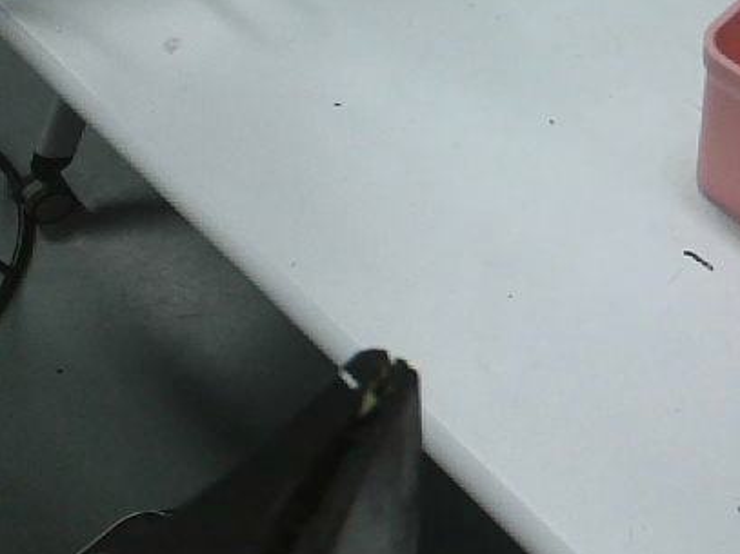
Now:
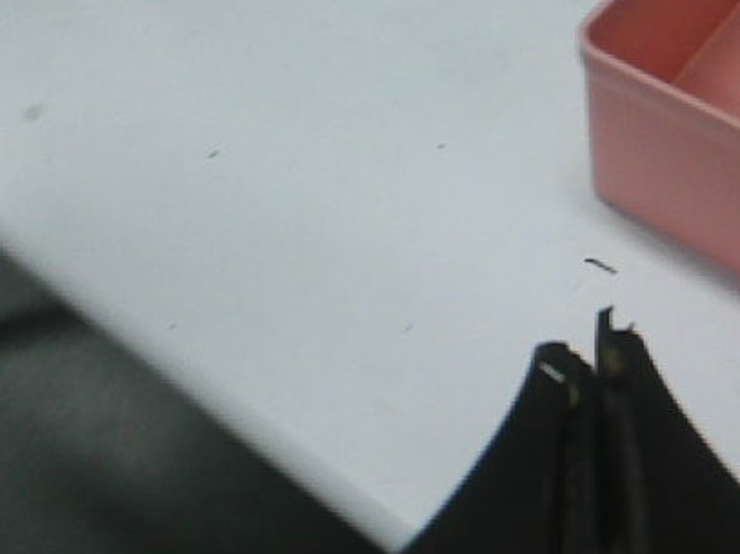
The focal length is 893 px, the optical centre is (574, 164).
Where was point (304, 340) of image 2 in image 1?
[411, 299]
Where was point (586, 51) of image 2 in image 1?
[710, 54]
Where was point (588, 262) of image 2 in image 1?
[687, 255]
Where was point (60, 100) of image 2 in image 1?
[195, 40]
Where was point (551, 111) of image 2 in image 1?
[660, 99]
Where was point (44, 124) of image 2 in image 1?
[180, 61]
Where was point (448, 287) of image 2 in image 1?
[548, 264]
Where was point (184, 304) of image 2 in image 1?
[302, 251]
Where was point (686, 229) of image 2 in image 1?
out of view
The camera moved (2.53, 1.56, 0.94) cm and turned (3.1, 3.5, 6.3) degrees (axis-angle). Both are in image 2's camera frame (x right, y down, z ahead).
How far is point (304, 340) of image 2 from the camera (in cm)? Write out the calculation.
Same point in image 1: (411, 299)
Lens distortion: small
Corrected for the turn = (411, 299) rotated by (-3.1, -3.5, -6.3) degrees = (371, 371)
Shift in x = 371 − 304 = 67 px
Pixels from centre = 371 − 574 = -203 px
Depth = (focal length × move right − pixels from centre × move ahead) ÷ shift = (893 × 2.53 − (-203) × 0.94) ÷ 67 = (2259.29 − (-190.82)) ÷ 67 = 2450.11 ÷ 67 = 36.6 cm
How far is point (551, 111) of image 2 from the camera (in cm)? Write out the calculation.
Same point in image 1: (660, 99)
Lens distortion: small
Corrected for the turn = (660, 99) rotated by (-3.1, -3.5, -6.3) degrees = (600, 142)
Shift in x = 600 − 551 = 49 px
Pixels from centre = 600 − 574 = 26 px
Depth = (focal length × move right − pixels from centre × move ahead) ÷ shift = (893 × 2.53 − 26 × 0.94) ÷ 49 = (2259.29 − 24.44) ÷ 49 = 2234.85 ÷ 49 = 45.6 cm
